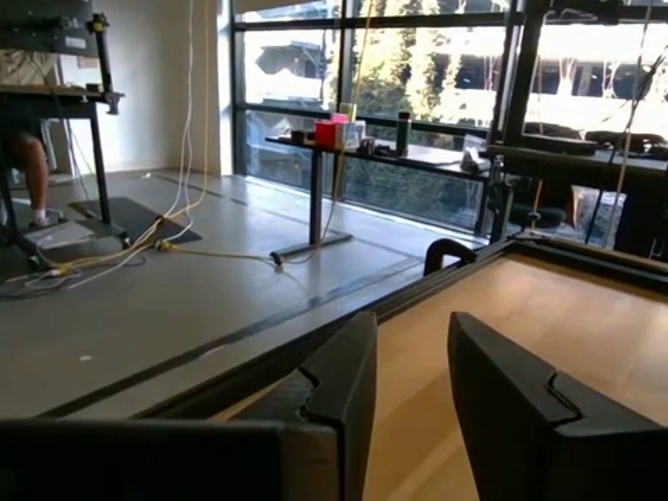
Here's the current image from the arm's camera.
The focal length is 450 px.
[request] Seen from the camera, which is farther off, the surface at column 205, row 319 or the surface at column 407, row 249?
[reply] The surface at column 407, row 249, by depth.
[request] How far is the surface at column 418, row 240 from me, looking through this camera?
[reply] It's about 11.8 feet away.
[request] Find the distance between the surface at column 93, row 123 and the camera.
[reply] Roughly 9.5 feet.
